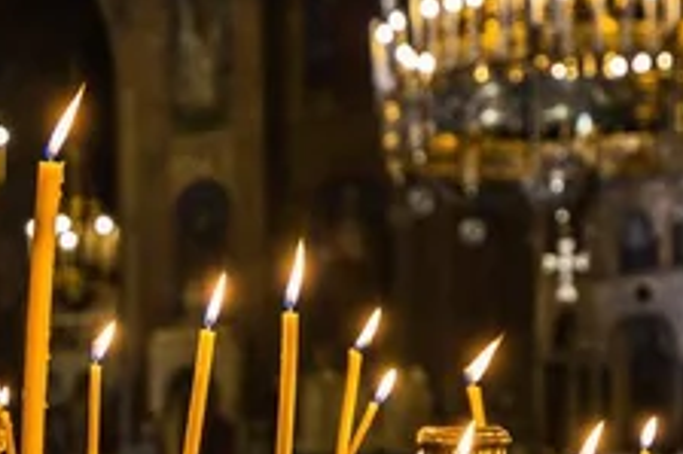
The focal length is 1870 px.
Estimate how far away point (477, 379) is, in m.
1.87
